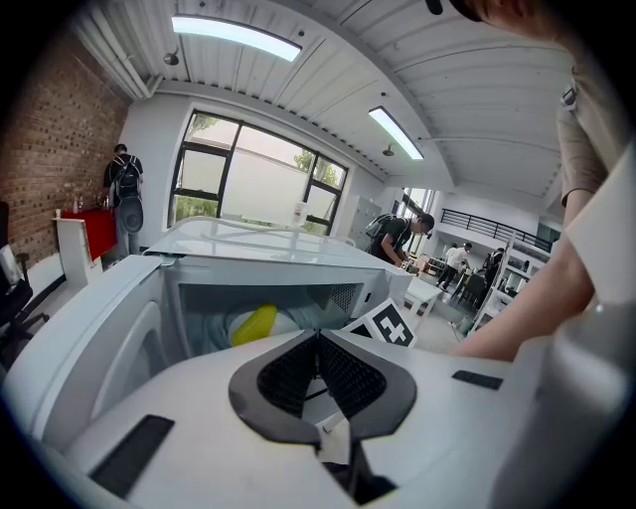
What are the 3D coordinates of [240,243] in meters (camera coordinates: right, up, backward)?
(-0.097, 0.017, -0.177)

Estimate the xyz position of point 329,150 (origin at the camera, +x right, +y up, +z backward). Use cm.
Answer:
(25.3, 231.7, -288.7)

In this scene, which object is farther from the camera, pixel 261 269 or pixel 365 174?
pixel 365 174

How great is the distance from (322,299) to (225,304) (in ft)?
0.82

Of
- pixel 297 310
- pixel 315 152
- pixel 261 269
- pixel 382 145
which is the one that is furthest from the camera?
pixel 315 152

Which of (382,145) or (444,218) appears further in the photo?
(444,218)

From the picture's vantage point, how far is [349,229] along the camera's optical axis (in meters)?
3.35

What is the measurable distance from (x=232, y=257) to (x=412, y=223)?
6.121 feet

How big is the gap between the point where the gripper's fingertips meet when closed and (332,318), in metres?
0.26

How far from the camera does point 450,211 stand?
18.167 feet

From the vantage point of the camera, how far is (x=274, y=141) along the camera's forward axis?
2564 mm

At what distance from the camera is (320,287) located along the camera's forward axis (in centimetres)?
39.7

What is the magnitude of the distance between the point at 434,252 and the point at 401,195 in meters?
4.32

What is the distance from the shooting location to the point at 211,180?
228.3 cm

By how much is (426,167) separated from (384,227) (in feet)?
7.83

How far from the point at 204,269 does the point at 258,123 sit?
3.41 metres

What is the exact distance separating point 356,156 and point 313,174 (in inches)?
43.55

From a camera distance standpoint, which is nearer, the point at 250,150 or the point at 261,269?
the point at 261,269

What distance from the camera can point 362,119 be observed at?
1911mm

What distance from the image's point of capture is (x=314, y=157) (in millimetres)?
3057

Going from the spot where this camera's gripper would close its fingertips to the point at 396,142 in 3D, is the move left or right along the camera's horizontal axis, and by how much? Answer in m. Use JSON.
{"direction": "right", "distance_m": 1.443}

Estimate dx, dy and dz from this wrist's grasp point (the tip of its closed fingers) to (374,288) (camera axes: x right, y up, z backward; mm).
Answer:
(109, -14, -187)

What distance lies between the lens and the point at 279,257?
0.558 feet

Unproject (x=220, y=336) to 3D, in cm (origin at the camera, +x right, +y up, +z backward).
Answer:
(-19.7, -16.2, -25.1)

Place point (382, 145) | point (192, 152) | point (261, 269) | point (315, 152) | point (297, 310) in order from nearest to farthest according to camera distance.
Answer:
point (261, 269)
point (297, 310)
point (192, 152)
point (382, 145)
point (315, 152)

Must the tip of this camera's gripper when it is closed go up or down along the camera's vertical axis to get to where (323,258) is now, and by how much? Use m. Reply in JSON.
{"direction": "up", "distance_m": 0.049}

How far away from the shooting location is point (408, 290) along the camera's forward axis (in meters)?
1.17
